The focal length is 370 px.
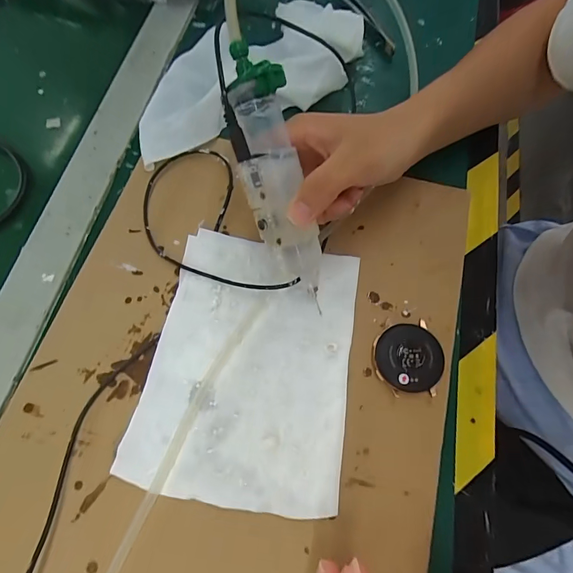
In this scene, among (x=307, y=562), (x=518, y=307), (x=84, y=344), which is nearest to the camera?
(x=307, y=562)

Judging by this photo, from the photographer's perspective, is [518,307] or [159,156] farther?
[518,307]

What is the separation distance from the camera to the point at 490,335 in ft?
0.81

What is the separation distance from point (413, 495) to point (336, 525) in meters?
0.05

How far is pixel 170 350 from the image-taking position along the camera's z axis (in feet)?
0.79

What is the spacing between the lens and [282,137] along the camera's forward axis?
216mm

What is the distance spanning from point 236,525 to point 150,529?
0.05 meters

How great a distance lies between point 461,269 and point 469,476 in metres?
0.13

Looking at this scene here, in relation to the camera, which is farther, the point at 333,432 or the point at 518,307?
the point at 518,307

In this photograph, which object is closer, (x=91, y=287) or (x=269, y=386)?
(x=269, y=386)

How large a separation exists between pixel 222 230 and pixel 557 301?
0.30 m

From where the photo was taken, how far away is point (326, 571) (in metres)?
0.16

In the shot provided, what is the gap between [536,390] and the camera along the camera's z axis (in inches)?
12.82

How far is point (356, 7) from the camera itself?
35.3 cm

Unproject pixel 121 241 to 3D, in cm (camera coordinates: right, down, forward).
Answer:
(-12.4, -3.4, 27.8)

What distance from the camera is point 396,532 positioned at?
208 millimetres

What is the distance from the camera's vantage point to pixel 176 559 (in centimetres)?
20.1

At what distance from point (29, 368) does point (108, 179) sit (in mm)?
150

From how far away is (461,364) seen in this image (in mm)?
241

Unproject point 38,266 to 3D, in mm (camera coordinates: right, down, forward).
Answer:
(-178, -14, 265)

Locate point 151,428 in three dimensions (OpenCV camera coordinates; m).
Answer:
(-0.082, 0.086, 0.224)

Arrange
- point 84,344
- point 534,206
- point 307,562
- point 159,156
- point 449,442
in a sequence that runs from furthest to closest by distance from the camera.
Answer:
point 534,206 → point 159,156 → point 84,344 → point 449,442 → point 307,562

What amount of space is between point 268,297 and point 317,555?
15.2 cm
